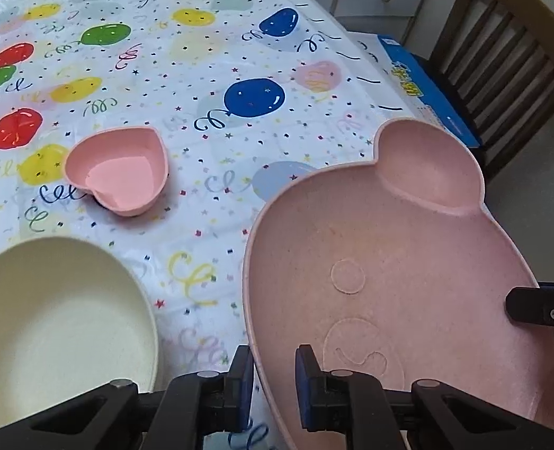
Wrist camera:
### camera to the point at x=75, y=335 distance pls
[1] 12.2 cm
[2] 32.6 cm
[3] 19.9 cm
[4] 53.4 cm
[3] 19.9 cm

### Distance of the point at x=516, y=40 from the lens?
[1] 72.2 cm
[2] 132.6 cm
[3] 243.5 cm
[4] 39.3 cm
[1] 72.2 cm

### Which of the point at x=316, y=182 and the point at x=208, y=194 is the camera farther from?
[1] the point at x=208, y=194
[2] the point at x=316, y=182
[1] the point at x=208, y=194

